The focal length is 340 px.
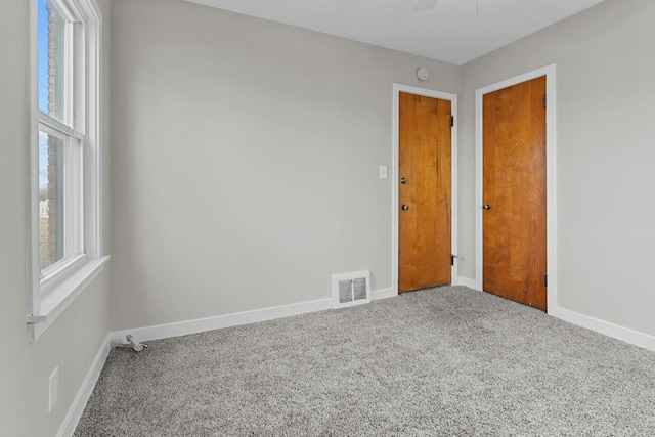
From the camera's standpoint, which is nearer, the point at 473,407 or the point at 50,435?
the point at 50,435

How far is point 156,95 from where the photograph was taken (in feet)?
7.91

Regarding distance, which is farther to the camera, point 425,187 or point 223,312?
point 425,187

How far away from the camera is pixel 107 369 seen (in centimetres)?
200

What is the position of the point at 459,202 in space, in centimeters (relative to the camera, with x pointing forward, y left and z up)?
(381, -147, 18)

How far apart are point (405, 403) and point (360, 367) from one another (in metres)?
0.40

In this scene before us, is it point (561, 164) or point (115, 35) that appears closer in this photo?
point (115, 35)

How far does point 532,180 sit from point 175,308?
3185 mm

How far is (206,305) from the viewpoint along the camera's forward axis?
2.61 metres

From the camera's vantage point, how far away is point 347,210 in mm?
3178

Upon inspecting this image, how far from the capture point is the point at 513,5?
102 inches

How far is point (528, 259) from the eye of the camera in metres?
3.12

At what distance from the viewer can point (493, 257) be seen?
3.45 m

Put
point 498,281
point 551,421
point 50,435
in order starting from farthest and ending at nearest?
point 498,281, point 551,421, point 50,435

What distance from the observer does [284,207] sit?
9.45 feet

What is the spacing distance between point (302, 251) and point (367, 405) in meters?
1.52

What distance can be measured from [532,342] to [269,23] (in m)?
3.14

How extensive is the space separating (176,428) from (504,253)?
308cm

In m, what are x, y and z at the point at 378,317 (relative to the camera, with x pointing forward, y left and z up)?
(2.85, -0.42, -0.83)

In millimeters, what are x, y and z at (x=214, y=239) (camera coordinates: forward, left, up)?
(2623, 872, -166)

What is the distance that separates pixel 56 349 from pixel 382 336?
189 centimetres

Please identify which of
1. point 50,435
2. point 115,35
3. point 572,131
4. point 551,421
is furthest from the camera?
point 572,131

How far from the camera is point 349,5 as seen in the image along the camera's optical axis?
2586 millimetres
